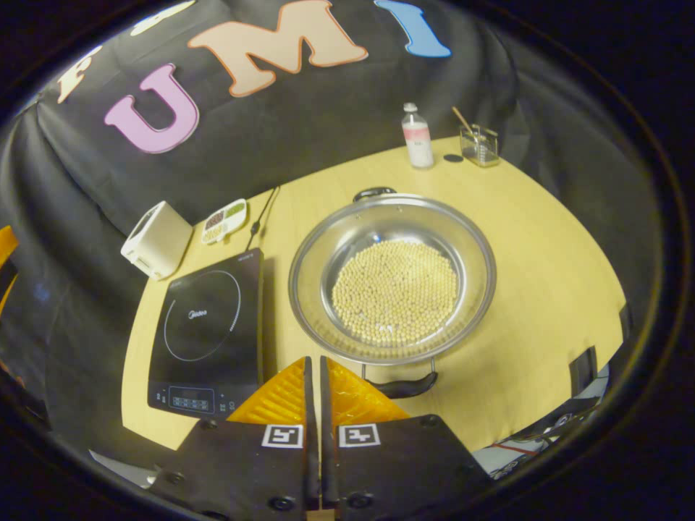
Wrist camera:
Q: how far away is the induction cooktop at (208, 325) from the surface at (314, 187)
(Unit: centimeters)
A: I'd say 47.6 centimeters.
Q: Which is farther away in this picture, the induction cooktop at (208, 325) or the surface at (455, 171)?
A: Farther: the surface at (455, 171)
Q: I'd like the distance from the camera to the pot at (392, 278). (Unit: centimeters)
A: It's 35.5 centimeters away.
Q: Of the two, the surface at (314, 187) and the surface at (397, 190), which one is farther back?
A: The surface at (314, 187) is the farther one.
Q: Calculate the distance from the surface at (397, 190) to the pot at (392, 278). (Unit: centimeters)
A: Straight line: 25.8 centimeters.
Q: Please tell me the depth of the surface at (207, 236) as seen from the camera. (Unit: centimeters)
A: Around 56.4 centimeters.
